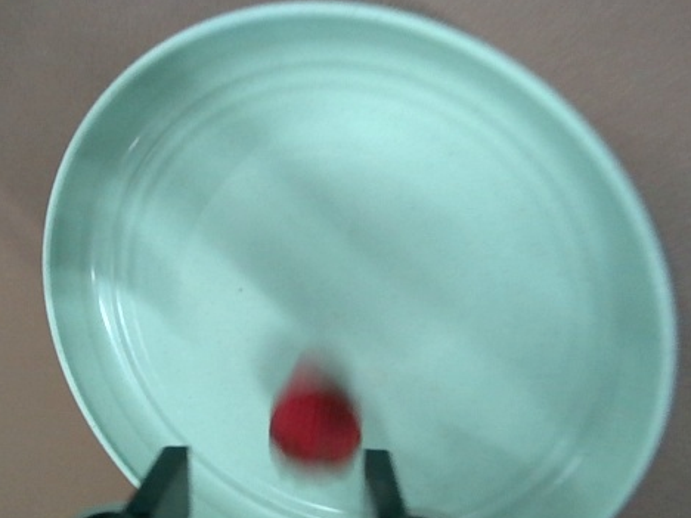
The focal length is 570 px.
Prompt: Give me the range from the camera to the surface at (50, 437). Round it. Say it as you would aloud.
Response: Twenty-six centimetres

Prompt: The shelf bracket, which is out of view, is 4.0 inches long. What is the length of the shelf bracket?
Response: 4.0 inches

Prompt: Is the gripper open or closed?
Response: The gripper is open.

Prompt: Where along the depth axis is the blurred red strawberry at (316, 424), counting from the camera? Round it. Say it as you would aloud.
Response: Nineteen centimetres

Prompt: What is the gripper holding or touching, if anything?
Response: The gripper doesn't appear to be holding anything; a blurred red object is near its open fingers.

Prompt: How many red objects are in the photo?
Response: There is one red object.

